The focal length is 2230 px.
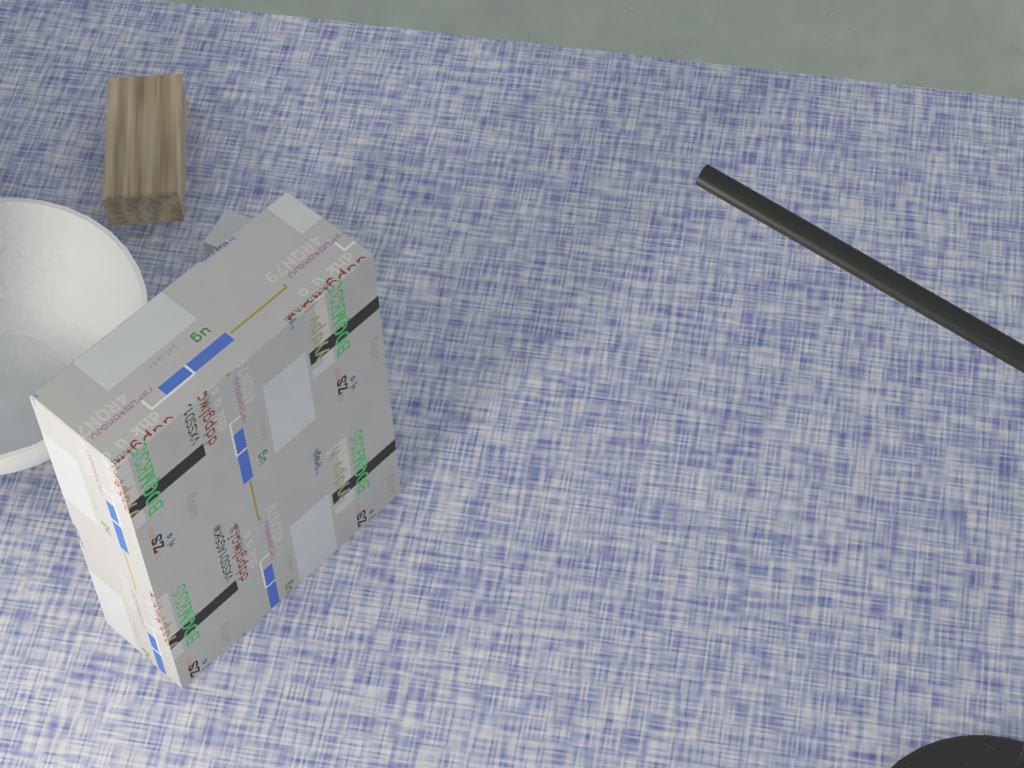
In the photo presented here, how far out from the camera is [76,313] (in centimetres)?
130.9

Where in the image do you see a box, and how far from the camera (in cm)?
(227, 436), 106.5 cm

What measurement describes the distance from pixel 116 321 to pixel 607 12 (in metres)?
0.612

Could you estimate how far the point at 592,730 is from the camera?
3.795 feet

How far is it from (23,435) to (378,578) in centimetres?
22.6

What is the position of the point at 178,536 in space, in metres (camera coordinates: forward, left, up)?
(1.083, 0.162, -0.074)

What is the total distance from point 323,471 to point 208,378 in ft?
0.469

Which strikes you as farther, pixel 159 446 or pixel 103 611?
pixel 103 611

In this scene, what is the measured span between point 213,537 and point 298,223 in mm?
163

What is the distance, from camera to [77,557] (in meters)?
1.226

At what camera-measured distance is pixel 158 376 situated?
103.4 cm

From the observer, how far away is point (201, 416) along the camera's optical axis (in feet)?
3.402

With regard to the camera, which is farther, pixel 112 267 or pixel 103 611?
pixel 112 267

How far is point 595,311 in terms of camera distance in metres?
1.317

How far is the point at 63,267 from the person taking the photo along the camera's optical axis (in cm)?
131.0

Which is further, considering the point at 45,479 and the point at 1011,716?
the point at 45,479

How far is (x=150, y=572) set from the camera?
1.082 metres

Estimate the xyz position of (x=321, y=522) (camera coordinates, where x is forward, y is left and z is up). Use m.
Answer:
(1.191, 0.102, -0.074)
